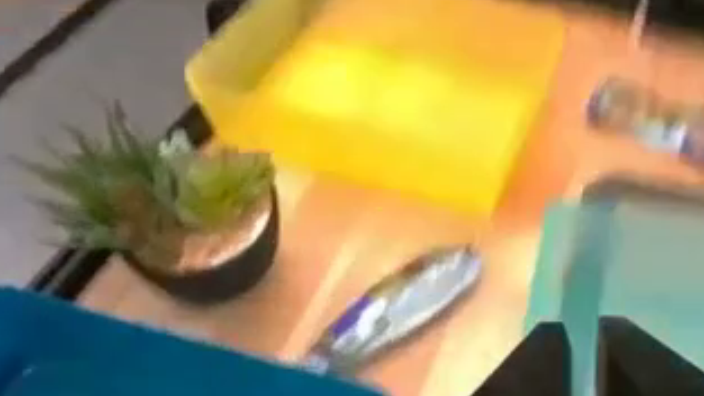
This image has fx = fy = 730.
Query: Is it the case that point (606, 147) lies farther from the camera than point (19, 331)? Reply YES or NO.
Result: YES.
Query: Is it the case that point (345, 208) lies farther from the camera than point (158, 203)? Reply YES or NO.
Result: YES.
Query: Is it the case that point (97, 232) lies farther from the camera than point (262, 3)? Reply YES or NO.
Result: NO.
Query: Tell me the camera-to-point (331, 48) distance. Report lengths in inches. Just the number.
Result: 27.6
